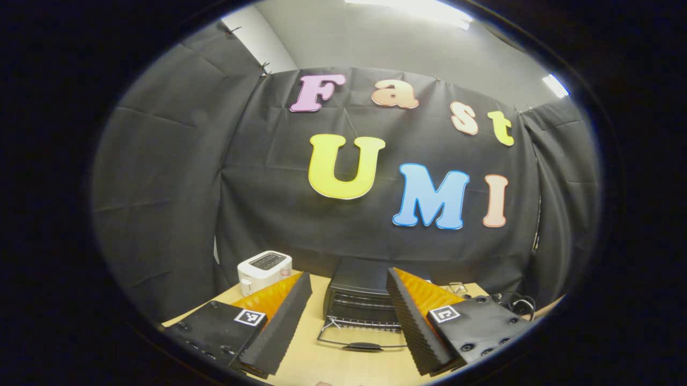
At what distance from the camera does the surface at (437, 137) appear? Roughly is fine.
around 72 centimeters
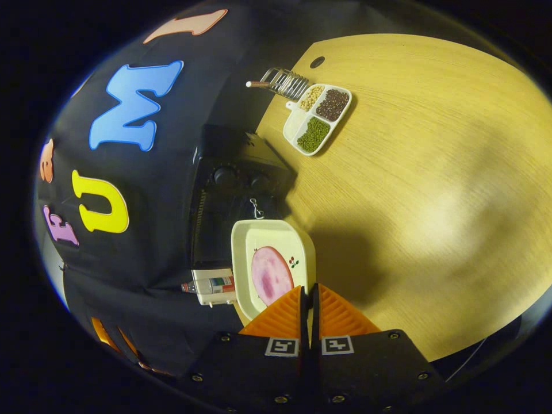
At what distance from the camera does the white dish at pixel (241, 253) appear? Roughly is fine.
around 24 centimeters
